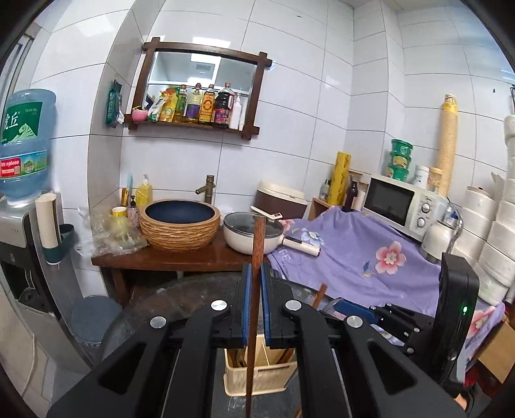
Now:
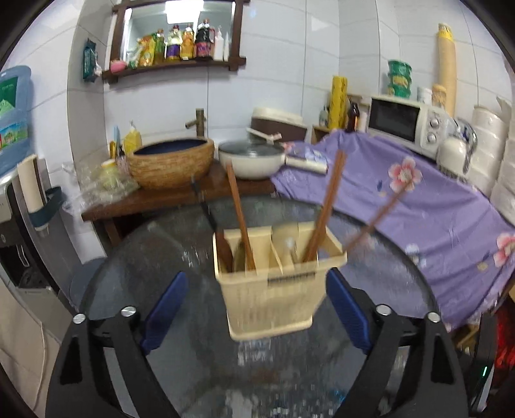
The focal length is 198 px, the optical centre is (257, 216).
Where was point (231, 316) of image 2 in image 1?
[230, 384]
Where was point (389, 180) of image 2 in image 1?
[375, 261]
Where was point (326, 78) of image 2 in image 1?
[331, 151]
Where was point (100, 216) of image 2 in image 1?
[109, 264]
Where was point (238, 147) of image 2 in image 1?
[242, 223]
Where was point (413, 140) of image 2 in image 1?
[403, 223]
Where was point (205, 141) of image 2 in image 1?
[212, 211]
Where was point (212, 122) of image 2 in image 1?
[220, 188]
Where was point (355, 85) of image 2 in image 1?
[357, 160]
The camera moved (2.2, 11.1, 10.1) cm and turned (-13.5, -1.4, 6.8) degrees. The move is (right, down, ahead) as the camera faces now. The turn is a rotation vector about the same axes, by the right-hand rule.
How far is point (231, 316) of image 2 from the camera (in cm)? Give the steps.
Match in image 1: (230, 384)
Lens distortion: too large to triangulate
Estimated depth ≈ 21.5 cm
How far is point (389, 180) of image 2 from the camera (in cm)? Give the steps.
Match in image 1: (375, 261)
Lens distortion: too large to triangulate
Estimated depth ≈ 70.4 cm
